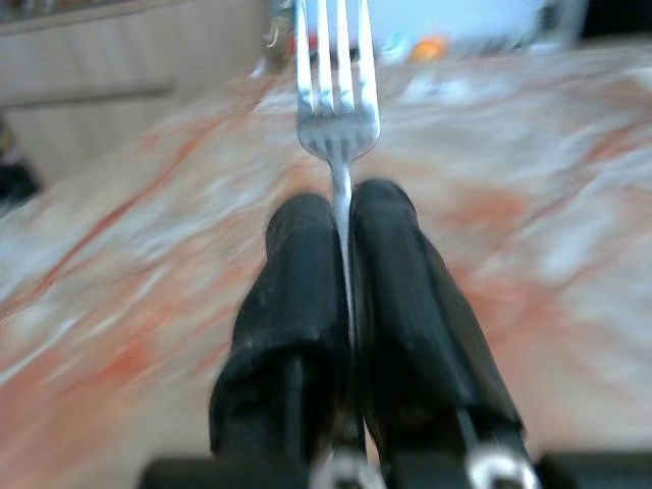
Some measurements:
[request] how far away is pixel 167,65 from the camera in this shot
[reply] roughly 104.7 cm
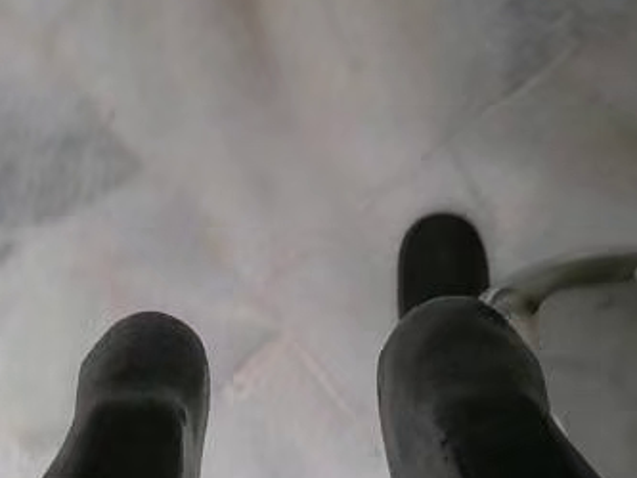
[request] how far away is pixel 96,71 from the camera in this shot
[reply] roughly 61.6 cm
